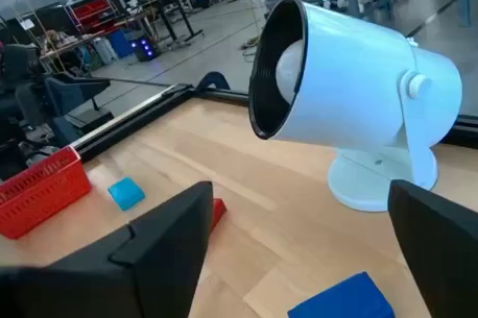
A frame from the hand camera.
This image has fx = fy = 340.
Planning a pinch grasp on the blue block near <126, 193>: how wide is it?
=> 34mm
